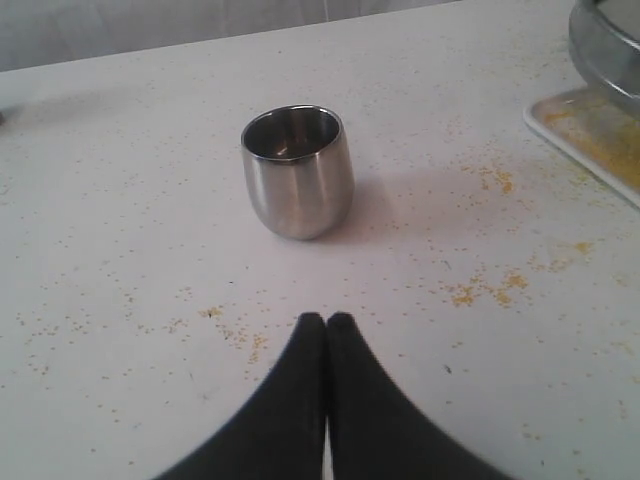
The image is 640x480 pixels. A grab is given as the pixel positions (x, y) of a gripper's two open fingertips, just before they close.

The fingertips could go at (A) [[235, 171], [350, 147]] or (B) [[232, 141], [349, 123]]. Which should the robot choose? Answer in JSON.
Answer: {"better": "A", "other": "slips"}

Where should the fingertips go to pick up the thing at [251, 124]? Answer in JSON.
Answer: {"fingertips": [[232, 178], [360, 155]]}

